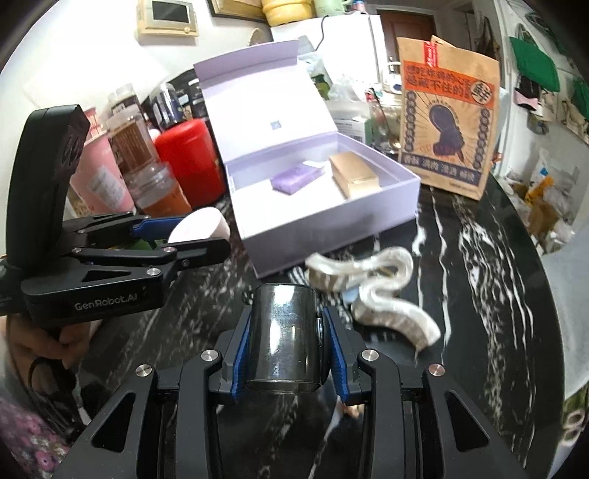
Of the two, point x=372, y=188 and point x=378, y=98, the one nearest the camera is point x=372, y=188.
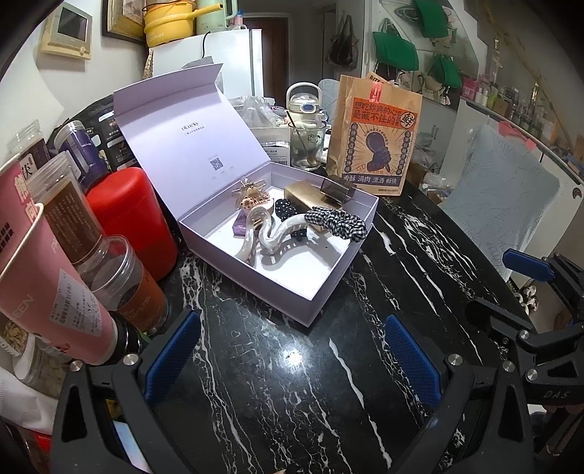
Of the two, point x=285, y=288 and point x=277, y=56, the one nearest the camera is point x=285, y=288.
